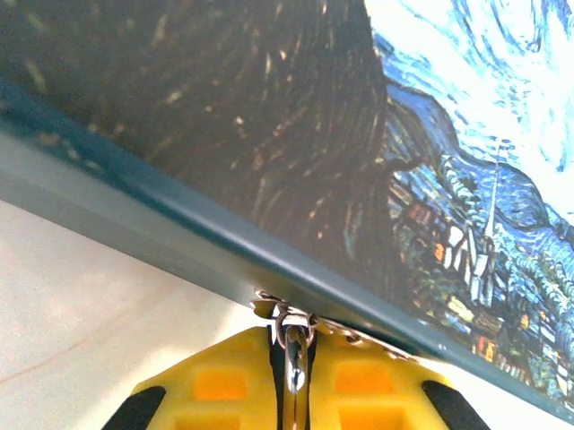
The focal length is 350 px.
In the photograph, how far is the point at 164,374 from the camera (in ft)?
0.220

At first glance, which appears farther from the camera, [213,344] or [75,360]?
[213,344]

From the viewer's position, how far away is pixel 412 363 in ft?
0.234

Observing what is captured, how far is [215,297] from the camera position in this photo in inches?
4.42

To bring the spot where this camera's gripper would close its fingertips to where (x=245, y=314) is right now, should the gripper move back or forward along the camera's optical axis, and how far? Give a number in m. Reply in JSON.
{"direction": "forward", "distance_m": 0.025}

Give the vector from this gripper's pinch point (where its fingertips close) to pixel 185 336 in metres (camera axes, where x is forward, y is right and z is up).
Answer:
(0.012, -0.032, -0.002)

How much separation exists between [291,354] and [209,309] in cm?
4.9

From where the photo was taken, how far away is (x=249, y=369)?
0.069 metres

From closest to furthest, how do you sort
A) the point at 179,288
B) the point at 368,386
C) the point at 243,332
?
1. the point at 368,386
2. the point at 243,332
3. the point at 179,288

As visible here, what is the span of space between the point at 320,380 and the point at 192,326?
54mm

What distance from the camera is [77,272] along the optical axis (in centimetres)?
9.0

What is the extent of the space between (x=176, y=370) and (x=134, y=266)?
0.132 ft

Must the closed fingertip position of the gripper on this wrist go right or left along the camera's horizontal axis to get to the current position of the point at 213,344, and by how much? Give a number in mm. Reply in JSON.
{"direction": "left", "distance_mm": 25}

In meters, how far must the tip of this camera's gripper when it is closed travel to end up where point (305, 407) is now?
0.034

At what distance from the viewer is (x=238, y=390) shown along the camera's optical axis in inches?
2.44

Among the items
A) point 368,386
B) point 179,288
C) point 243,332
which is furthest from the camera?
point 179,288

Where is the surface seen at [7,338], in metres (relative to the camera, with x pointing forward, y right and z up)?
(0.081, -0.065, -0.029)

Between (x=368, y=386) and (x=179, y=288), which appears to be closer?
(x=368, y=386)

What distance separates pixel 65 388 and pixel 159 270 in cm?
3.6

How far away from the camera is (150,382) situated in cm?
6.5

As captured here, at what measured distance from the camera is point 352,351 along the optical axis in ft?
0.249

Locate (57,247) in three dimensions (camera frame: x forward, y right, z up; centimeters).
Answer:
(8.8, -5.8, -0.8)

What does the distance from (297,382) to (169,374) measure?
0.98 inches

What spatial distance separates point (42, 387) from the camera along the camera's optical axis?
0.084 metres

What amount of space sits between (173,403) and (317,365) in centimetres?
2.7

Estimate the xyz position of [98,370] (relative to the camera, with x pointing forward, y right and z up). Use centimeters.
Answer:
(9.1, -4.9, -4.1)

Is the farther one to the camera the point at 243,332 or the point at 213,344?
the point at 213,344
